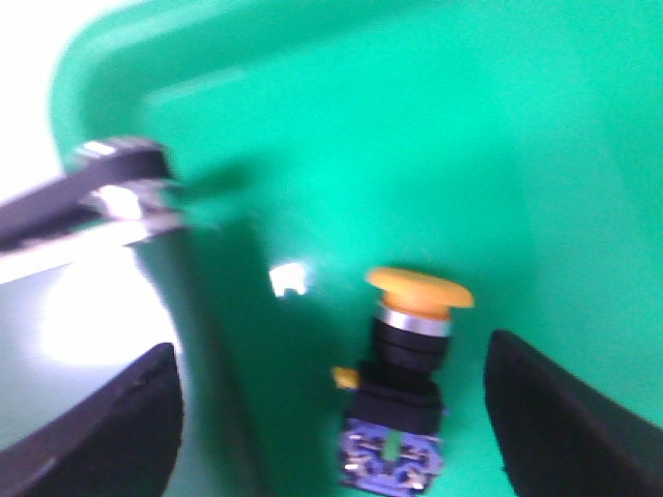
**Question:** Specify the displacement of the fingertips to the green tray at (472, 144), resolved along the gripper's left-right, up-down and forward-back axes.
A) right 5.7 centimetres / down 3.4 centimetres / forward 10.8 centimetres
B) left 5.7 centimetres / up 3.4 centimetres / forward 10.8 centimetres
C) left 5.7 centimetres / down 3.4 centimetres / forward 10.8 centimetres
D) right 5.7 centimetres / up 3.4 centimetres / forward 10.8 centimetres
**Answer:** D)

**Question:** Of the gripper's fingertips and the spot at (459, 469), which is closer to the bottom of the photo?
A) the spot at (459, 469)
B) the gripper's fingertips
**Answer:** A)

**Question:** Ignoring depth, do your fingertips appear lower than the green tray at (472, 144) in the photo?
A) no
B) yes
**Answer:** B)

